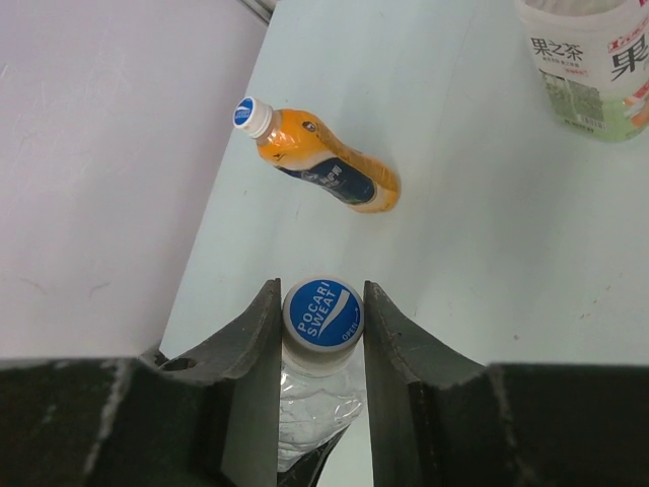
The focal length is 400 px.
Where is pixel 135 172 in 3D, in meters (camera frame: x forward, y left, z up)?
(0.699, 0.343, 0.129)

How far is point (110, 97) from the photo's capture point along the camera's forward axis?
2.107 feet

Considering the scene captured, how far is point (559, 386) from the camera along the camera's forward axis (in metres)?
0.034

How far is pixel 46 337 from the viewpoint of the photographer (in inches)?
25.82

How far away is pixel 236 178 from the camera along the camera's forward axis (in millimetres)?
709

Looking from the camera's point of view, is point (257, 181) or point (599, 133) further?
point (257, 181)

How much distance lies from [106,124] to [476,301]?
62.7 cm

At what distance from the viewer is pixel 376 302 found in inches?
4.82

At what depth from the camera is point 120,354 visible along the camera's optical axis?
753mm

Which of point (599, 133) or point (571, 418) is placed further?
point (599, 133)

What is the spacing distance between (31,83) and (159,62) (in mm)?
198

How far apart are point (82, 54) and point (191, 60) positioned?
0.591 ft

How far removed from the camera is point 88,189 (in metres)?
0.650

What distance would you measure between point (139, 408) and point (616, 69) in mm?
328

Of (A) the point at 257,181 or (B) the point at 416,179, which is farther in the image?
(A) the point at 257,181

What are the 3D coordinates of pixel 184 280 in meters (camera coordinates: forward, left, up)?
(0.746, 0.273, -0.065)

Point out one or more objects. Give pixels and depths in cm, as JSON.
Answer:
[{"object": "blue-topped white cap", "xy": [248, 114], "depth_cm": 33.1}, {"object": "orange bottle", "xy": [325, 167], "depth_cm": 38.3}]

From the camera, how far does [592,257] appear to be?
1.119ft
